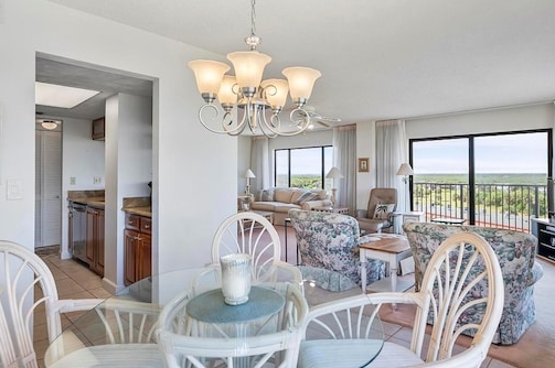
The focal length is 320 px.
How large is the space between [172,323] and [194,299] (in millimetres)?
193

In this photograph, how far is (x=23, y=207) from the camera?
2126 millimetres

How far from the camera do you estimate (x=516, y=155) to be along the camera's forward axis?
18.6 ft

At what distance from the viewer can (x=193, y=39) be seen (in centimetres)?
275

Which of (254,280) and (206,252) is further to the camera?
(206,252)

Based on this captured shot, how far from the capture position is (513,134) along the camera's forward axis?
5.61 meters

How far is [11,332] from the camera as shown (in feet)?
7.15

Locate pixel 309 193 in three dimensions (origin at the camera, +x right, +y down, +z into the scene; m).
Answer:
(0.82, 0.23, 8.12)

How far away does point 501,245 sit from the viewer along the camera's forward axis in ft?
7.16

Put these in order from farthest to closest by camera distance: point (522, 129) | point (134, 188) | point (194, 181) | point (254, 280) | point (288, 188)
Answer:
1. point (288, 188)
2. point (522, 129)
3. point (134, 188)
4. point (194, 181)
5. point (254, 280)

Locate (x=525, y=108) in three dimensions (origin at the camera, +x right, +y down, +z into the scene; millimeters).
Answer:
(4265, -1297, 5376)

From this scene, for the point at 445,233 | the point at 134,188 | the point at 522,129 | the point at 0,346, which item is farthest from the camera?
the point at 522,129

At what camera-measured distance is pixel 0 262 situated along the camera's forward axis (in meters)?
2.04

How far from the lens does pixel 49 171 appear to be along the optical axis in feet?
17.3

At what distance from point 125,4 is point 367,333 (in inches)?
97.9

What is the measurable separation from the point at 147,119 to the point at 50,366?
3.14 m

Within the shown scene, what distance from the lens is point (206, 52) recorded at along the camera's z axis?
3.02 metres

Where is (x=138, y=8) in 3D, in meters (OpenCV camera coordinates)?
(-0.96, -1.22, 2.26)

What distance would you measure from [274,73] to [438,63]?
1.74 meters

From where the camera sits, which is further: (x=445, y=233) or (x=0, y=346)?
(x=445, y=233)

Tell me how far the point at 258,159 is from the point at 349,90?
5584mm

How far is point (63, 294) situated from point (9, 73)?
232 centimetres

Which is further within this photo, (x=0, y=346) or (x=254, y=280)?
(x=254, y=280)
